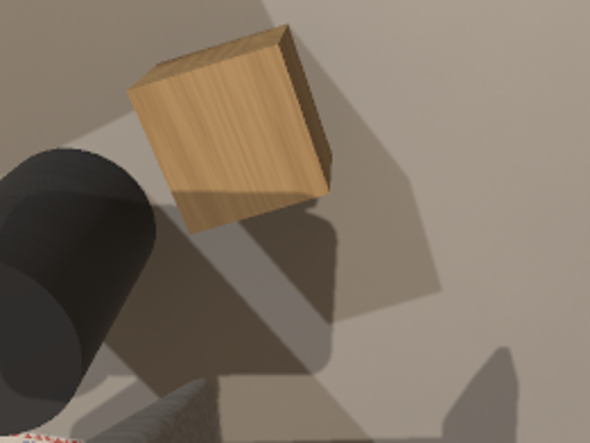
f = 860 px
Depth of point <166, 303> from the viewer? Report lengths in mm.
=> It's about 203 mm away.
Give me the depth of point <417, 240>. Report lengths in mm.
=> That's 194 mm.
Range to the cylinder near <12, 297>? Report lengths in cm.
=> Estimated at 13.8 cm.
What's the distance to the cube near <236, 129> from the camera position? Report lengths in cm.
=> Roughly 16.1 cm.
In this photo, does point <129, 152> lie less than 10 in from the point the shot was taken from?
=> yes
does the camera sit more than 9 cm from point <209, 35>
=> yes
